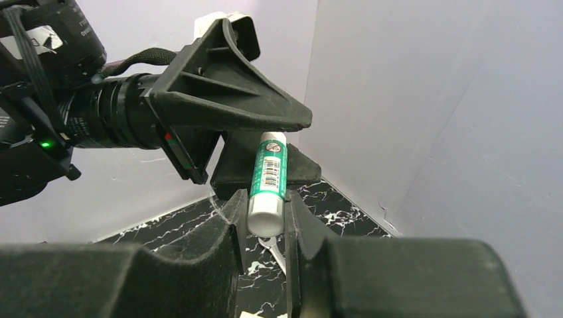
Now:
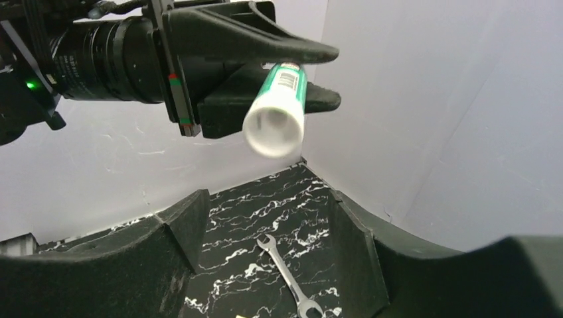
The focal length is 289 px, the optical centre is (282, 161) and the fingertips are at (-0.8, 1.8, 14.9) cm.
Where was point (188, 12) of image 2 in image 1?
[172, 94]
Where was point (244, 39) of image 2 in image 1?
[227, 115]
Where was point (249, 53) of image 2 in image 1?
[233, 125]
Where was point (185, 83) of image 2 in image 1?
[181, 143]
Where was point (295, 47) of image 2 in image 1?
[272, 120]
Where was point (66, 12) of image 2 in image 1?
[72, 83]
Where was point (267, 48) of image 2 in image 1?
[248, 121]
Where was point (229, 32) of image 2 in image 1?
[212, 110]
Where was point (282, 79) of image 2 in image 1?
[268, 171]
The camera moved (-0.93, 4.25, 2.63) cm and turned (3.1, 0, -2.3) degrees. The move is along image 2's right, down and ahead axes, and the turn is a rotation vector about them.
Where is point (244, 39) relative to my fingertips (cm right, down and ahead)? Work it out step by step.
Same point in image 1: (227, 115)
Lens distortion: small
With the camera's turn undone = (227, 115) rotated by (-3.1, 0, 2.3) degrees = (229, 129)
Parallax in y = 129 − 39 = 90 px
Pixels from centre = 129 − 161 = -32 px
Depth = (focal length × move down − pixels from centre × move ahead) ÷ parallax = (289 × 4.25 − (-32) × 2.63) ÷ 90 = (1228.25 − (-84.16)) ÷ 90 = 1312.41 ÷ 90 = 14.6 cm
Right of the camera = (x − centre x) × depth ÷ focal length = (244 − 282) × 14.6 ÷ 289 = -1.9 cm
Down from the camera = (y − centre y) × depth ÷ focal length = (39 − 161) × 14.6 ÷ 289 = -6.2 cm
Offset = (right, down, depth) − fingertips = (-1.9, -6.2, 14.6) − (-0.8, 1.8, 14.9) = (-1.1, -8.0, -0.3) cm
Would closing now pinch that exact spot? no
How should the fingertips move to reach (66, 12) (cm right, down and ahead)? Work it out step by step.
Same point in image 1: (72, 83)
Lens distortion: small
With the camera's turn undone = (72, 83) rotated by (-3.1, 0, 2.3) degrees = (78, 91)
Parallax in y = 91 − 12 = 79 px
Pixels from centre = 91 − 161 = -70 px
Depth = (focal length × move down − pixels from centre × move ahead) ÷ parallax = (289 × 4.25 − (-70) × 2.63) ÷ 79 = (1228.25 − (-184.1)) ÷ 79 = 1412.35 ÷ 79 = 17.9 cm
Right of the camera ≈ -13.6 cm
Down from the camera ≈ -9.4 cm
Offset = (right, down, depth) − fingertips = (-13.6, -9.4, 17.9) − (-0.8, 1.8, 14.9) = (-12.8, -11.2, 3.0) cm
Would closing now pinch that exact spot? no
